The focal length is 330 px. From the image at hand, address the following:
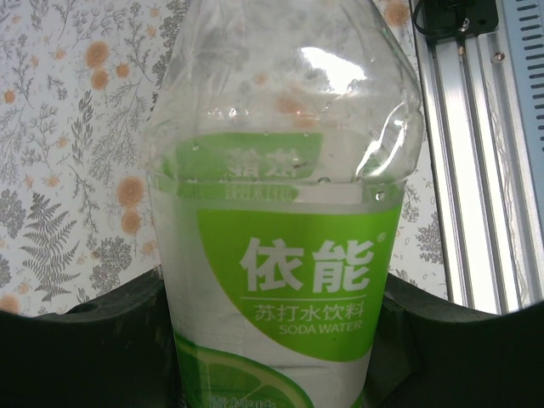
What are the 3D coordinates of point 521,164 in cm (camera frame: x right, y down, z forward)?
(25.9, -4.1, 33.8)

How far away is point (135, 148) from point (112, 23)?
0.198m

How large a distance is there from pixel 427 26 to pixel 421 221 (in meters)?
0.216

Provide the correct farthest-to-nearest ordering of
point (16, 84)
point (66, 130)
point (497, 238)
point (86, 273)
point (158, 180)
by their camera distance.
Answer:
point (16, 84)
point (66, 130)
point (86, 273)
point (497, 238)
point (158, 180)

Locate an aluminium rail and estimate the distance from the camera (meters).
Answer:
(476,170), 0.347 meters

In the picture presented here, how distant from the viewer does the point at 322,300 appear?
66mm

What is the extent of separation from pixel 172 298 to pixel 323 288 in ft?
0.114

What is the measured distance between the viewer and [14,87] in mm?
513

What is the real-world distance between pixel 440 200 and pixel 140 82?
409 millimetres

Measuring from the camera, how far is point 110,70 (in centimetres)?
47.3

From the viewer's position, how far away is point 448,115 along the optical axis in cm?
36.0

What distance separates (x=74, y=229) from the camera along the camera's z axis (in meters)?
0.456

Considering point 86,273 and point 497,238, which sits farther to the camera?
point 86,273

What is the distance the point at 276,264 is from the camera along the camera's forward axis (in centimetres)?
6.3

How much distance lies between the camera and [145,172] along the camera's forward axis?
0.440 metres

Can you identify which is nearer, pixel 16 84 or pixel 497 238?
pixel 497 238

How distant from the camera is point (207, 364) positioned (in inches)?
3.04

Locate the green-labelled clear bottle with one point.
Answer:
(280,213)

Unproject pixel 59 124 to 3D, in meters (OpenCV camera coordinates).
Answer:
(-0.308, -0.118, 0.484)
